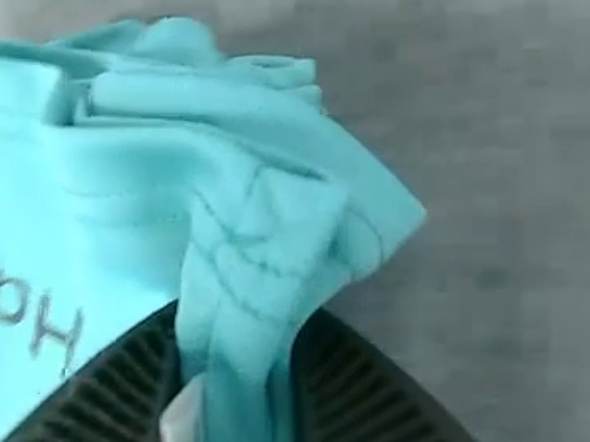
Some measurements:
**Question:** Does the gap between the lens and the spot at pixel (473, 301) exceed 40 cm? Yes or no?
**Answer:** No

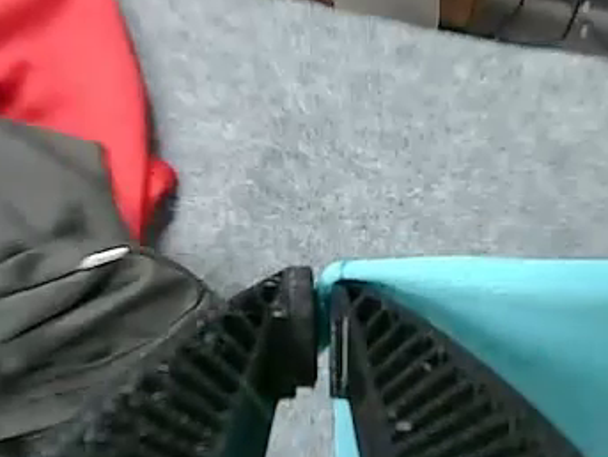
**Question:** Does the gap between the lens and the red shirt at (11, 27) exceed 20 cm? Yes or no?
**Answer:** Yes

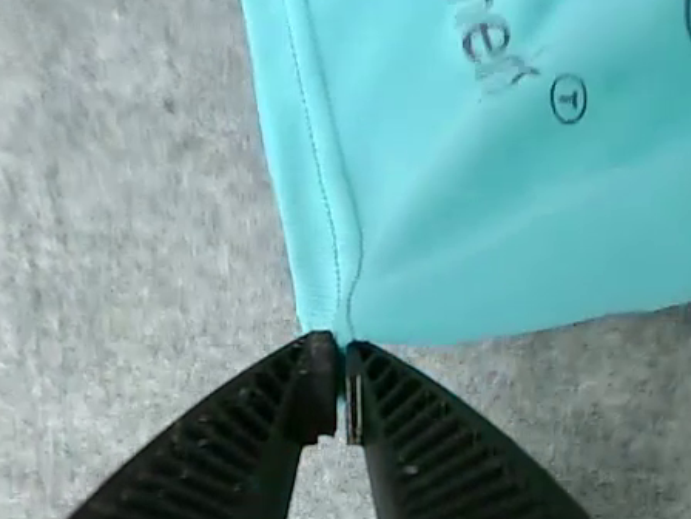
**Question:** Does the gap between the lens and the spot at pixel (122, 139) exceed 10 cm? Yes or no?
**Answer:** Yes

